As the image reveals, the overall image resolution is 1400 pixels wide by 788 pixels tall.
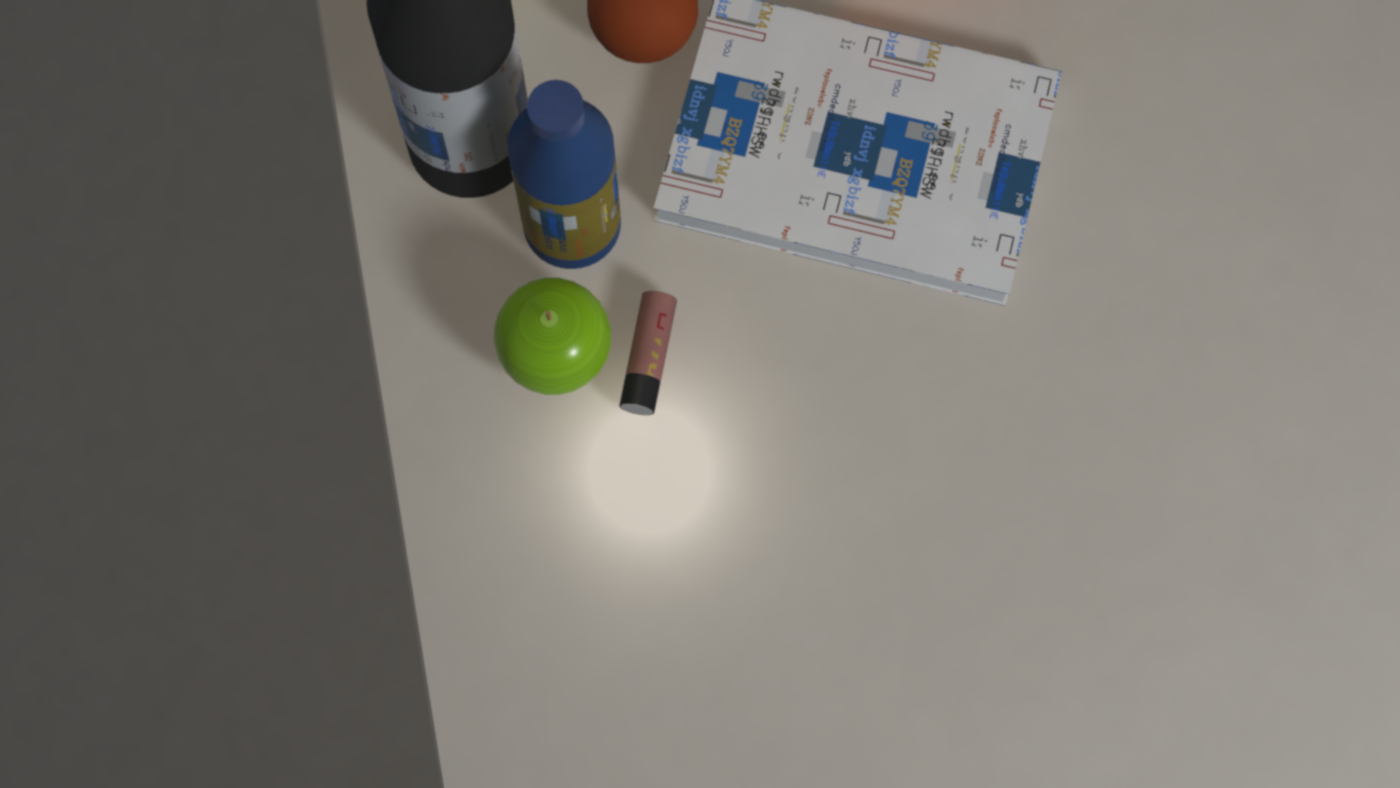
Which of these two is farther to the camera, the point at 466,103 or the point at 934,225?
the point at 934,225

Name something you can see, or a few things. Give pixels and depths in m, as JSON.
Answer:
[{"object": "book", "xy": [859, 147], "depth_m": 1.436}, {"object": "battery", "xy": [648, 353], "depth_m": 1.397}]

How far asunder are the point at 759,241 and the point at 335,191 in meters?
0.98

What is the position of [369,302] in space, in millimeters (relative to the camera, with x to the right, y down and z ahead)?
(-194, -54, 1429)

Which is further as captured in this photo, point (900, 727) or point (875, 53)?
point (875, 53)

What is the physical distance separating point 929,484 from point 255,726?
0.98 m

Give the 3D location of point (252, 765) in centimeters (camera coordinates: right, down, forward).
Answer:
(-40.0, 33.2, 217.2)

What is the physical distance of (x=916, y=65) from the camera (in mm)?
1451

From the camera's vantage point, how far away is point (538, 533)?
1.39 metres

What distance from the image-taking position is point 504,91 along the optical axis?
52.71 inches

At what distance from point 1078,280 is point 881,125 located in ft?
0.49

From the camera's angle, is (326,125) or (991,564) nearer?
(991,564)

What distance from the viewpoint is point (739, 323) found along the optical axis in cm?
142.5

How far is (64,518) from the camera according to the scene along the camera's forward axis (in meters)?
2.24

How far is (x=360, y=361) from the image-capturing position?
2285 millimetres

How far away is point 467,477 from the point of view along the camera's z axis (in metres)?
1.40

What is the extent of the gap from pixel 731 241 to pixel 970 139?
0.15 metres

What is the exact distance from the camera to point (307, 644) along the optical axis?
86.81 inches
